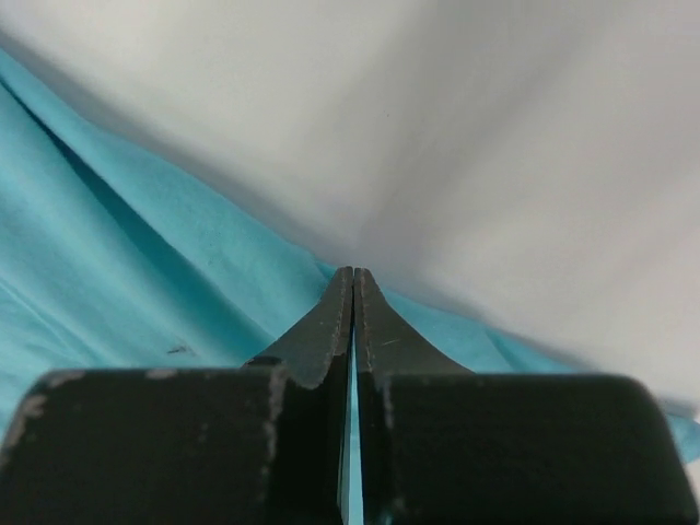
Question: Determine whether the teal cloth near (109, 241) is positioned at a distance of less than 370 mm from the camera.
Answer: Yes.

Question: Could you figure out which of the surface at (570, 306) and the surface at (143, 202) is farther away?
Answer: The surface at (570, 306).

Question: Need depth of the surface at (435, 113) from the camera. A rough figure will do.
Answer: 143 mm.

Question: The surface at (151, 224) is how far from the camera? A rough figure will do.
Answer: 150 mm.

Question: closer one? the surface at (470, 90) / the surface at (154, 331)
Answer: The surface at (470, 90).

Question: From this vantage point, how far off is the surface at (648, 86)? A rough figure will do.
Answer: 142 mm.

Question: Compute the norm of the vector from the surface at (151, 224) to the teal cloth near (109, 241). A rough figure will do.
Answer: 17 mm.

